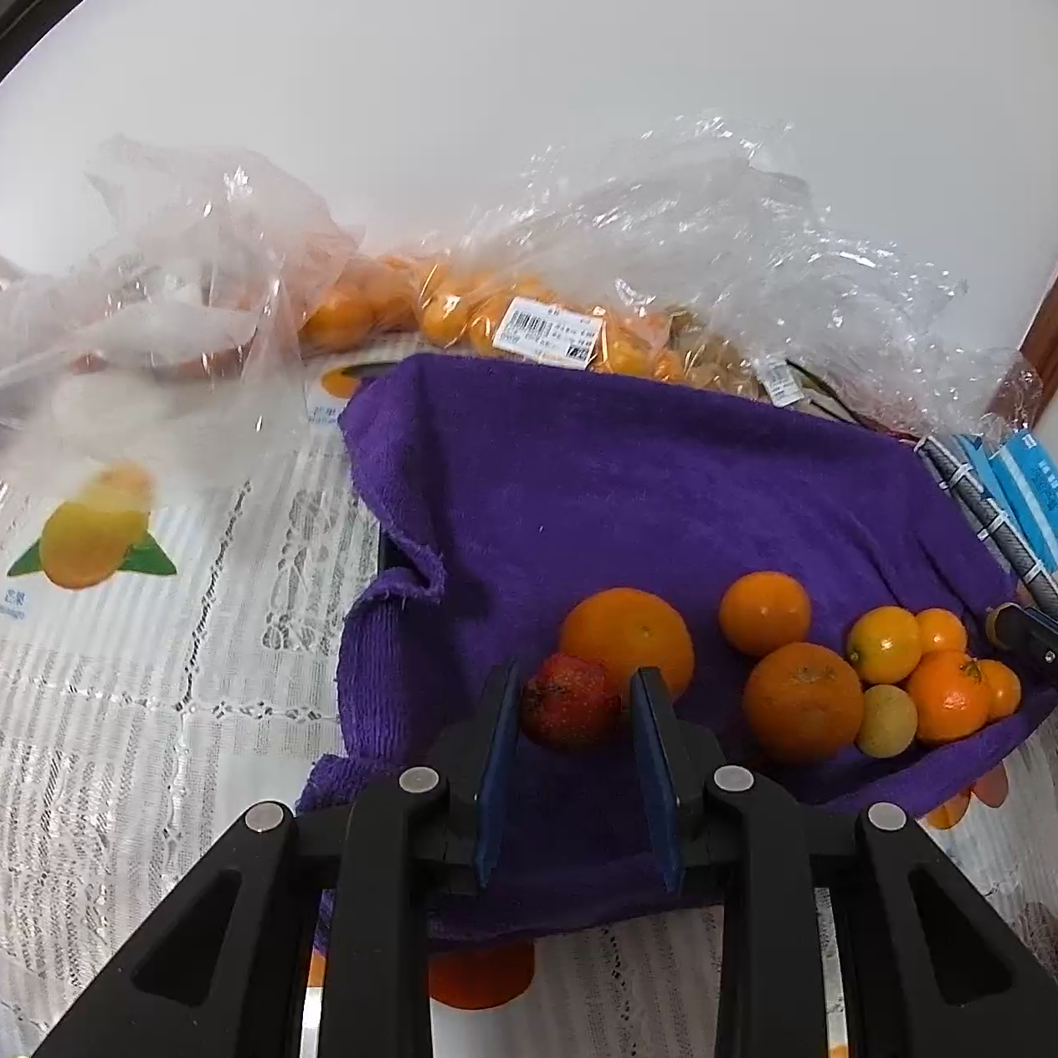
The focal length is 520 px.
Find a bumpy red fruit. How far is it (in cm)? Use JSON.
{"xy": [570, 703], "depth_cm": 11.3}
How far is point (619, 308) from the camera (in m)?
0.297
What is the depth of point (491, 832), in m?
0.074
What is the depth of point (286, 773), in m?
0.118
